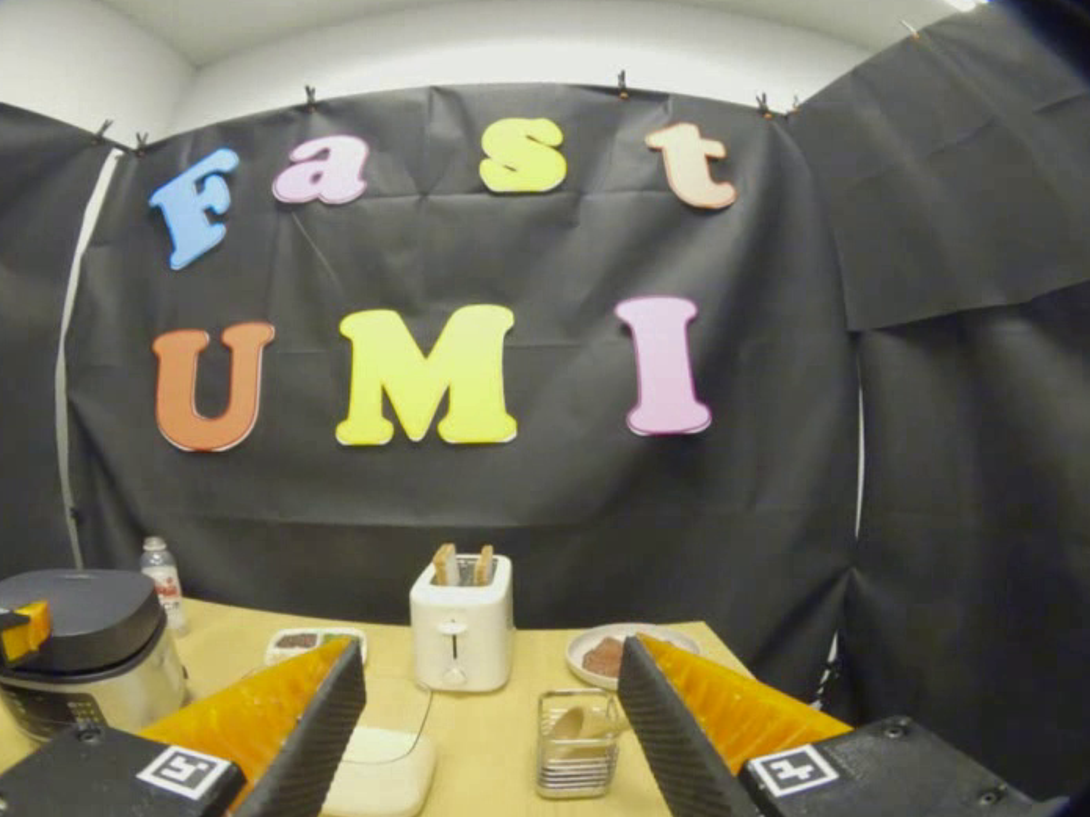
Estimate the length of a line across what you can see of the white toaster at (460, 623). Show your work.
Real size ≈ 12.9 cm
Edges: (413, 625), (514, 622)
Size in pixels = sqrt((514 - 413)^2 + (625 - 622)^2) = 101 px
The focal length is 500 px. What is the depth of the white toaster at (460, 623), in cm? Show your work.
Depth = focal length * real size / size in pixels = 500 * 12.9 / 101 = 63.9 cm
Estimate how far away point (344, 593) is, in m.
0.961
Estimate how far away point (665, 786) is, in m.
0.090
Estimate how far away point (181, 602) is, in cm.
71.5
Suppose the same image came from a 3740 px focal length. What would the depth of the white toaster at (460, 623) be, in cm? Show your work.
Depth = focal length * real size / size in pixels = 3740 * 12.9 / 101 = 477.7 cm
